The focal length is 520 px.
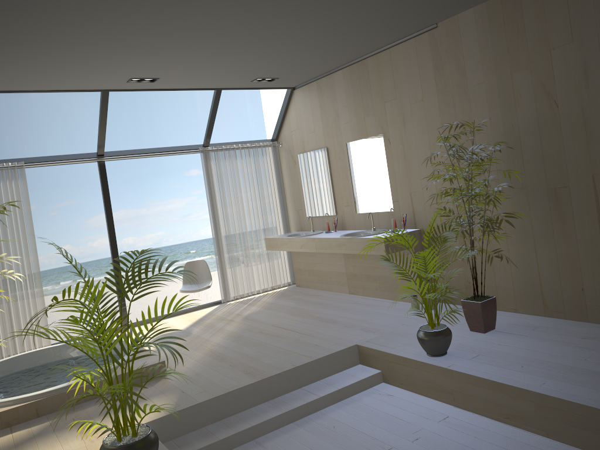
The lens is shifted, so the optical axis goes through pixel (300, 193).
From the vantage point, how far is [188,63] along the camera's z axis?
511 centimetres

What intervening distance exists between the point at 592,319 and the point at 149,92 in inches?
594

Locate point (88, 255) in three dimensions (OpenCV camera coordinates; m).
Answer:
(-6.39, 1.85, 15.69)

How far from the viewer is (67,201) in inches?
610

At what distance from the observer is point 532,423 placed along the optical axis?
3.08 meters

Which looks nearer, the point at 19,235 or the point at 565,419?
the point at 565,419

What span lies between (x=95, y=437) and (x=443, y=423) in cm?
223

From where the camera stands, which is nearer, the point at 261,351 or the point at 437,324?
the point at 437,324

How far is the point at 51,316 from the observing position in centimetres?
1506

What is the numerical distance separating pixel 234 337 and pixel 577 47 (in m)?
3.95

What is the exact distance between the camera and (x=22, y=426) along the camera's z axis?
144 inches

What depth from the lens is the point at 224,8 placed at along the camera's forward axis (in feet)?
12.4

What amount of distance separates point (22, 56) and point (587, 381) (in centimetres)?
467

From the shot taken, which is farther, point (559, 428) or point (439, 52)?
point (439, 52)

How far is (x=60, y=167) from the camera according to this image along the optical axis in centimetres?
1546

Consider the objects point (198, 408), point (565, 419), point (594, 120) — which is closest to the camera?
point (565, 419)

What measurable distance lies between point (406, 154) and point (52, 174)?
12975 millimetres

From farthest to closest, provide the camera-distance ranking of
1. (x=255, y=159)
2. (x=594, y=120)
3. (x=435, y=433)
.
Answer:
(x=255, y=159) > (x=594, y=120) > (x=435, y=433)

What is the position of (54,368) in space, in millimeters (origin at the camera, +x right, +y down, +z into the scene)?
(-2332, 1658, 4933)

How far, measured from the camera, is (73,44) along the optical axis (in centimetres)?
409

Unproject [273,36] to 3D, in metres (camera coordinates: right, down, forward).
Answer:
(-0.23, -1.40, 4.63)

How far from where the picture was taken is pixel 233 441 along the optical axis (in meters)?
3.43

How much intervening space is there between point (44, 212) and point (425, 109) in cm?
1332
